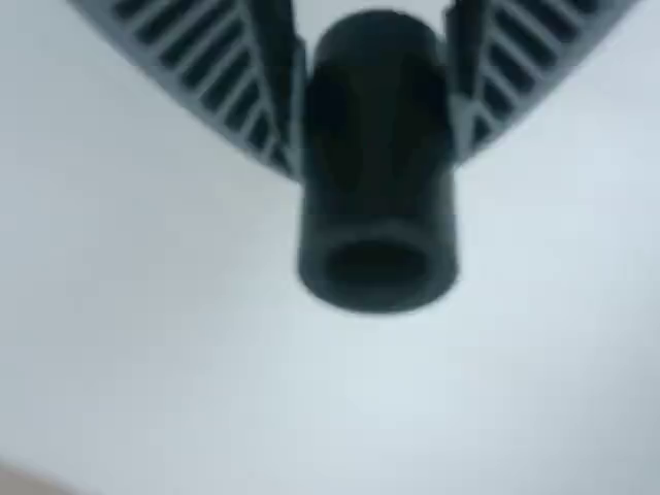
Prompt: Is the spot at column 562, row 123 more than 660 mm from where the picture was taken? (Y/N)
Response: N

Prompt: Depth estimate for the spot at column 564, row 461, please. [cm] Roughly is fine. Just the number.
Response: 25

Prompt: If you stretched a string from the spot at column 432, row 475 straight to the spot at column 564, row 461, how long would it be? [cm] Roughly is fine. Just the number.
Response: 7

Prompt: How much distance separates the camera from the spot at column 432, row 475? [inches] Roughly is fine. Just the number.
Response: 9

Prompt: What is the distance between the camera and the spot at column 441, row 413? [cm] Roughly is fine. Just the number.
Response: 25

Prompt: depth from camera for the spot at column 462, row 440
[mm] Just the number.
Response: 244

